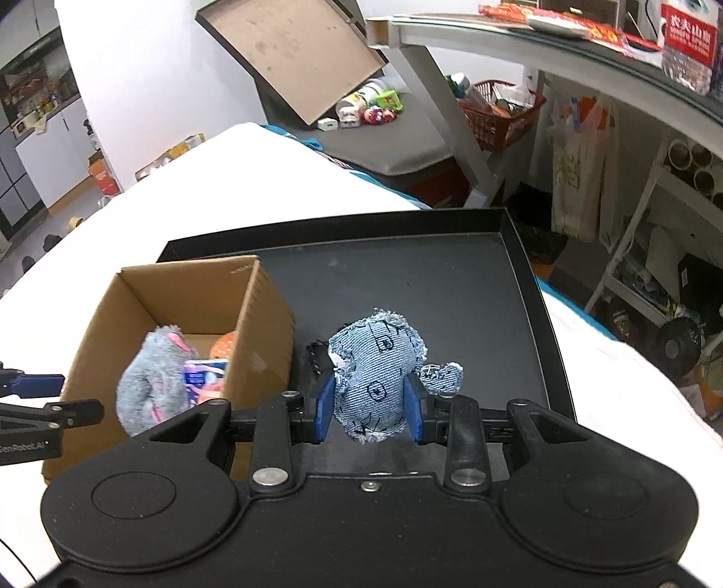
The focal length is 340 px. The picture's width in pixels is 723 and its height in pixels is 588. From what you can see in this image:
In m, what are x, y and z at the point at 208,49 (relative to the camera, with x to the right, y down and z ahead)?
(-0.768, -1.177, 1.130)

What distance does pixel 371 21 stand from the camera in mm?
301

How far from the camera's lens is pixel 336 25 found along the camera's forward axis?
2.241 feet

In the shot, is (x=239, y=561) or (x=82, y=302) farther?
(x=82, y=302)

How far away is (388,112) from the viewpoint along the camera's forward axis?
2.269 ft

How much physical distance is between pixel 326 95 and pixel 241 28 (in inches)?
11.06

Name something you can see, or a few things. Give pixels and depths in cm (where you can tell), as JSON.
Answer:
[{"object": "blue denim stuffed toy", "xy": [375, 367], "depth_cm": 13.2}, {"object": "tray", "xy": [452, 290], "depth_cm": 31.8}, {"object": "red basket", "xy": [502, 113]}, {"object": "grey plush", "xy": [145, 385], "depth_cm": 20.7}, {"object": "box", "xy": [262, 326], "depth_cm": 22.2}, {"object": "tissue pack", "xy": [204, 376], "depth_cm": 20.7}]

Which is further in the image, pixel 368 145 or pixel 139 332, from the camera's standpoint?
pixel 368 145

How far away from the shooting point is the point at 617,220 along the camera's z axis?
48.0 cm

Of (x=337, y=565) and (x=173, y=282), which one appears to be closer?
(x=337, y=565)

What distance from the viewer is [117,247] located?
0.46m

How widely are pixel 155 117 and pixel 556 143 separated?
1.60m

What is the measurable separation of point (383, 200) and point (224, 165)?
362 millimetres

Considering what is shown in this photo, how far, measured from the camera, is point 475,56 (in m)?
0.65

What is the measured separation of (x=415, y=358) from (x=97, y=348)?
10.21 inches

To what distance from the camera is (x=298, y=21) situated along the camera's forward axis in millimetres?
626

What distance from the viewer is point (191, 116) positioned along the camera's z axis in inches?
50.40

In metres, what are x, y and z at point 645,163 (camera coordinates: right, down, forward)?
(0.475, -0.234, 0.401)
